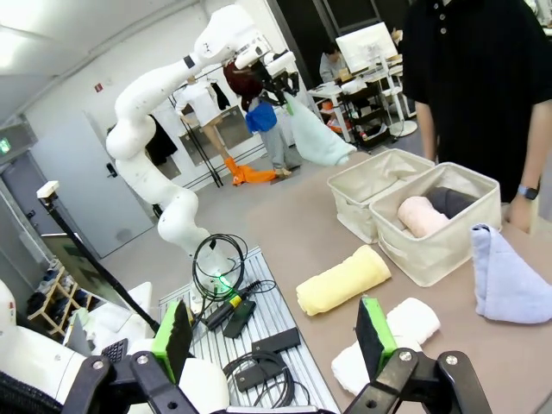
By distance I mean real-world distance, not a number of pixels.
From the point at (96, 234), how far is the point at (202, 145)? Round it.
Answer: about 2.0 m
From the camera, how far is the point at (362, 84)? Round it.
Answer: about 3.1 m
Which one is more in the foreground, the point at (202, 145) or the point at (27, 241)?
Answer: the point at (27, 241)
From the viewpoint of this shot, is the point at (96, 234) under 3 m away? Reply YES or NO.
Answer: NO
What's the distance to the point at (517, 277) from the camera position? Round it.
Answer: about 0.4 m
is the camera less than 6.1 m away from the point at (363, 115)
Reply YES or NO.
Answer: YES
Q: distance between the point at (362, 84) and the point at (517, 277)? Round it.
Answer: about 3.1 m
Estimate the camera's range to the point at (180, 70). Round it.
Answer: about 0.8 m
